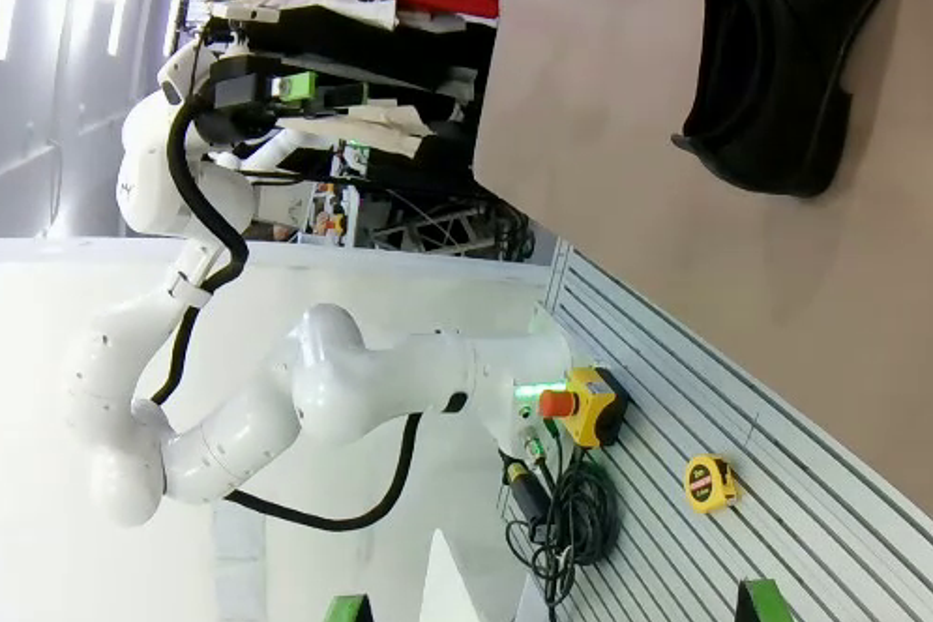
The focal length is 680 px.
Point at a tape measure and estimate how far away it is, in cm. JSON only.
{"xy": [712, 488], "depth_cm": 67.7}
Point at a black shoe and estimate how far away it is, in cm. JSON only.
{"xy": [791, 4], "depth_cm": 31.3}
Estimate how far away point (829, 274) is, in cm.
39.4
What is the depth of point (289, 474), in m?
2.041
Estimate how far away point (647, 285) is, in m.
0.585
